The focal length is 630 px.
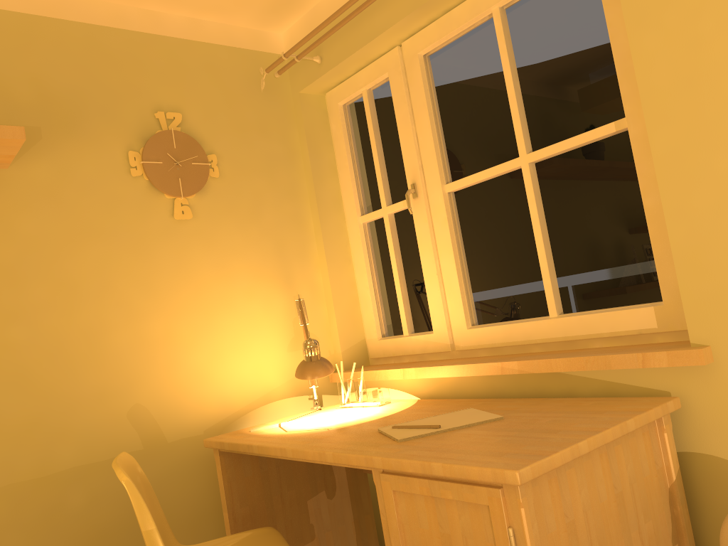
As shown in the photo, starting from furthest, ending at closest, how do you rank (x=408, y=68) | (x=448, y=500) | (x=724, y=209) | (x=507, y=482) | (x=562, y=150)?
(x=408, y=68) > (x=562, y=150) > (x=724, y=209) > (x=448, y=500) > (x=507, y=482)

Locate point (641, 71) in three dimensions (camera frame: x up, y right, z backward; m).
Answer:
(0.53, 0.72, -1.64)

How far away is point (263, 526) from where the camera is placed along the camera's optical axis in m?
2.28

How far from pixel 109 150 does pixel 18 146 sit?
0.43 m

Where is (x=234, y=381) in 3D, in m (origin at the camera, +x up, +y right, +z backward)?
(-0.43, -0.51, -2.48)

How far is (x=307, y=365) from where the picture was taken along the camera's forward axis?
216cm

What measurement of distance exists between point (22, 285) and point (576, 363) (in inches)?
69.4

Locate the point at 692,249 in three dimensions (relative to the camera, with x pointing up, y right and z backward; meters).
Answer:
(0.06, 0.83, -1.58)

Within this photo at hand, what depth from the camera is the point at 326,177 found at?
2.86m

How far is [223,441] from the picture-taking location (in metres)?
2.13

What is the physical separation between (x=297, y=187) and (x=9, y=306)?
1.25 meters

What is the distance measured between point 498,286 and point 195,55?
1.55m

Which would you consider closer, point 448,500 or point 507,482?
point 507,482

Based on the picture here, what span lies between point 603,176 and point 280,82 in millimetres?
1557

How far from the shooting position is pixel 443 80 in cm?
238

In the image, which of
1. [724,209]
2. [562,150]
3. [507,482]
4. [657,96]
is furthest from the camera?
[562,150]

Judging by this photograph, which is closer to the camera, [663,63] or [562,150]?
[663,63]

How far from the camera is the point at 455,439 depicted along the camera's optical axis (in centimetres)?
154

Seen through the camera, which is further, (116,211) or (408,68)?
(408,68)

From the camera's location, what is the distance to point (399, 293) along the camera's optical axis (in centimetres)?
264

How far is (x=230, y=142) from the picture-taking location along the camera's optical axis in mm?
2643

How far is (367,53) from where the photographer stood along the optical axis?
2547 millimetres

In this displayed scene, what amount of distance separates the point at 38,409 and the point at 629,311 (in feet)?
6.15
